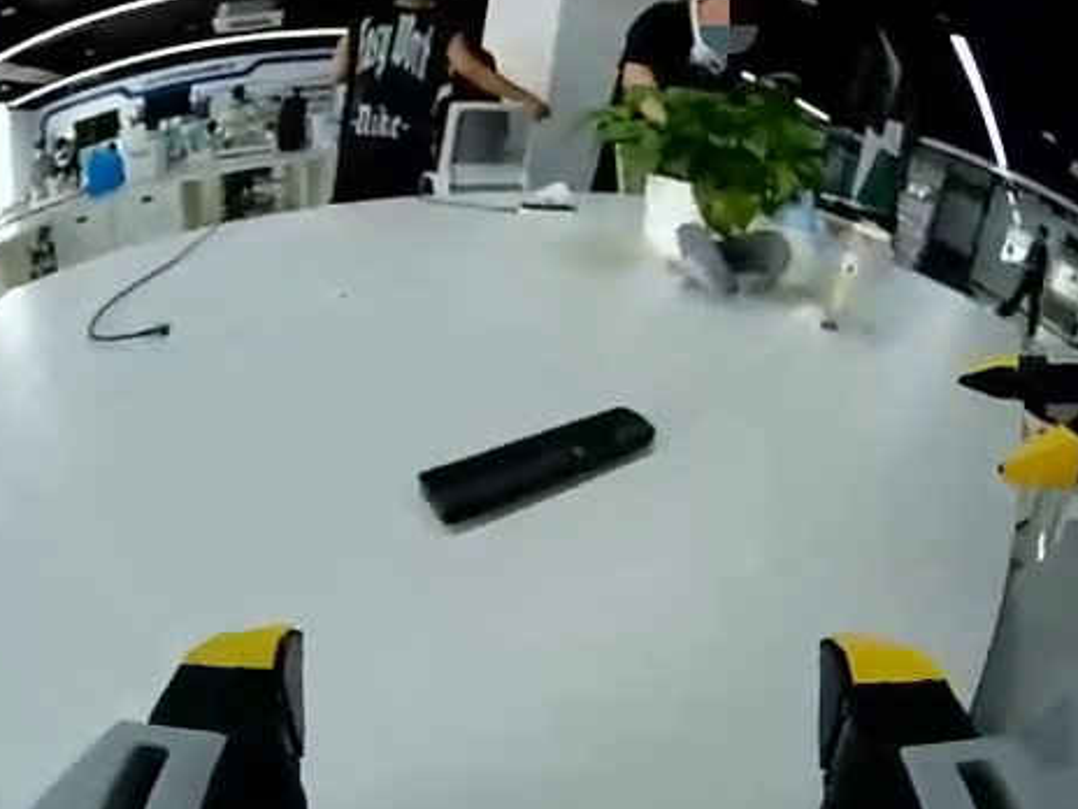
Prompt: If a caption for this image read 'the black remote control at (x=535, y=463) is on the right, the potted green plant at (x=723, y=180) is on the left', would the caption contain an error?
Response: Yes.

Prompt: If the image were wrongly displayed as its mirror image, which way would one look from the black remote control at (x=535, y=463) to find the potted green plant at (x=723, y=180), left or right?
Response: Left.

